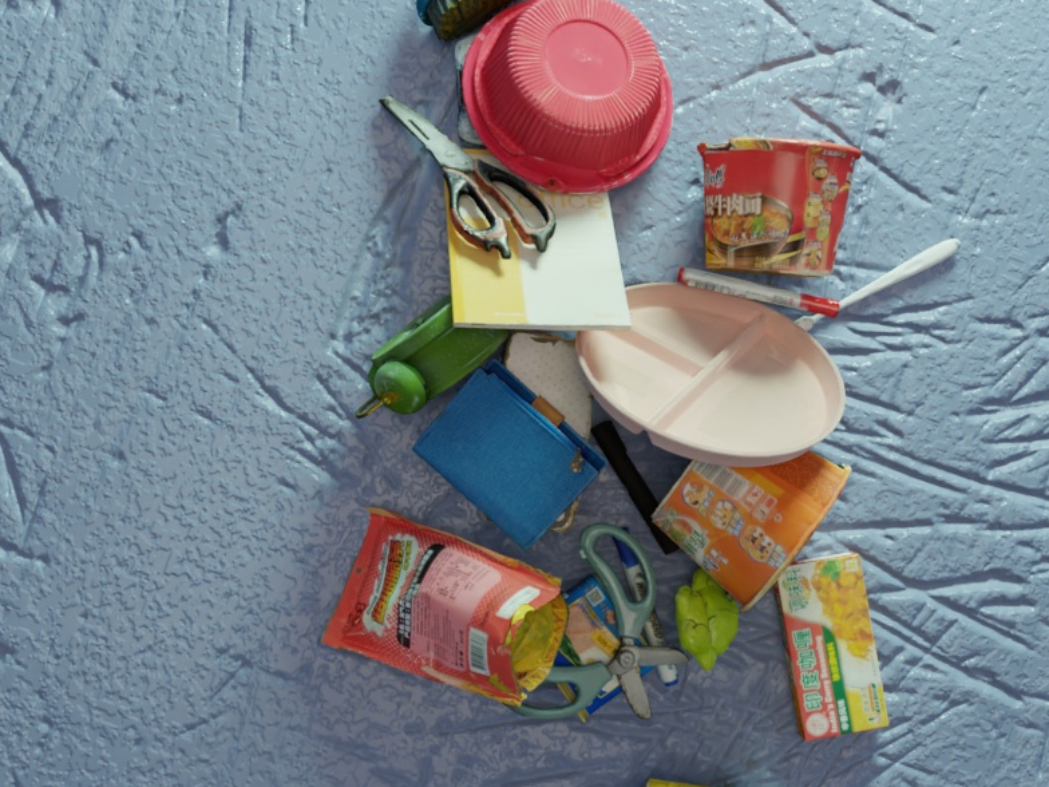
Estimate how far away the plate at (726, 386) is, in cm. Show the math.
Edge pixels: (575, 341), (845, 403)
Real size across the view ≈ 23.1 cm
Apparent size = √((845 − 575)² + (403 − 341)²) = 277 px
Focal length ≈ 1230 px
Depth = focal length × real size ÷ apparent size = 1230 × 23.1 ÷ 277 = 102.6 cm
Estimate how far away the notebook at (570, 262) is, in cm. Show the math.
Edge pixels: (448, 260), (620, 261)
Real size across the view ≈ 14.5 cm
Apparent size = √((620 − 448)² + (261 − 260)²) = 172 px
Depth = focal length × real size ÷ apparent size = 1230 × 14.5 ÷ 172 = 103.7 cm
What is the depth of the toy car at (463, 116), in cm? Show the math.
Edge pixels: (464, 36), (470, 147)
Real size across the view ≈ 9.9 cm
Apparent size = √((470 − 464)² + (147 − 36)²) = 111 px
Depth = focal length × real size ÷ apparent size = 1230 × 9.9 ÷ 111 = 109.7 cm
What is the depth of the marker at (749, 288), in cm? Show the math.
Edge pixels: (677, 273), (838, 311)
Real size across the view ≈ 14.7 cm
Apparent size = √((838 − 677)² + (311 − 273)²) = 165 px
Depth = focal length × real size ÷ apparent size = 1230 × 14.7 ÷ 165 = 109.6 cm
